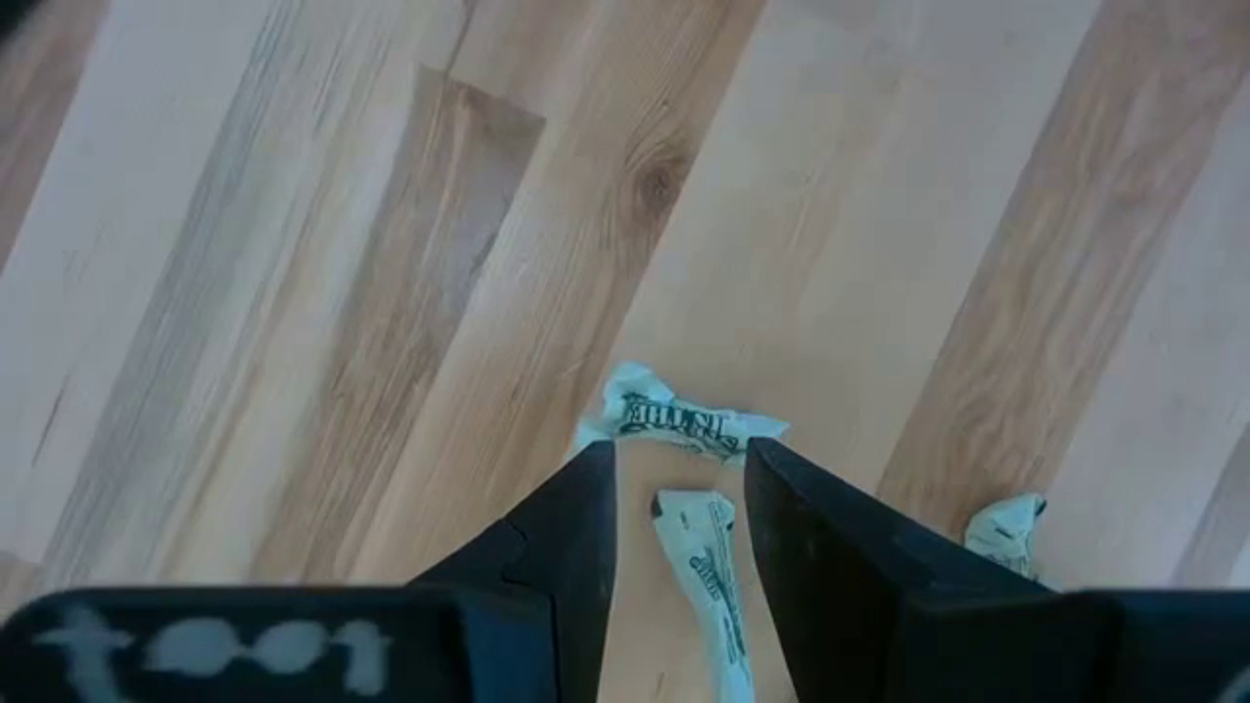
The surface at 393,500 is 0.0 cm above the table.
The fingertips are 7.6 cm off the table.
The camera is 18.5 cm above the table.
